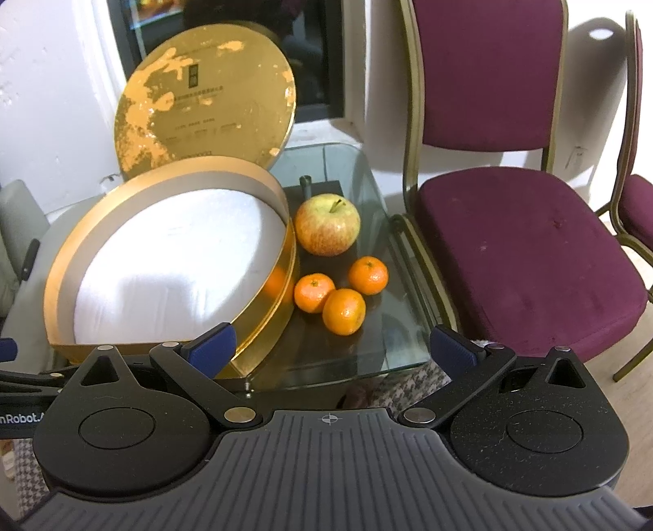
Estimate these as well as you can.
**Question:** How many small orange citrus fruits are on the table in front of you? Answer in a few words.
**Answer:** Three orange fruits

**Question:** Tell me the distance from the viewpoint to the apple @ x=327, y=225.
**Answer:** around 34.6cm

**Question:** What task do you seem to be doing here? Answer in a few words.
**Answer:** Probably putting fruit into a round box

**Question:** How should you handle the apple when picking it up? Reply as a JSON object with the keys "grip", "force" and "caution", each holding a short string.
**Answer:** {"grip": "close the fingers around its sides", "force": "gentle but firm", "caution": "avoid bruising it or letting it roll off the table"}

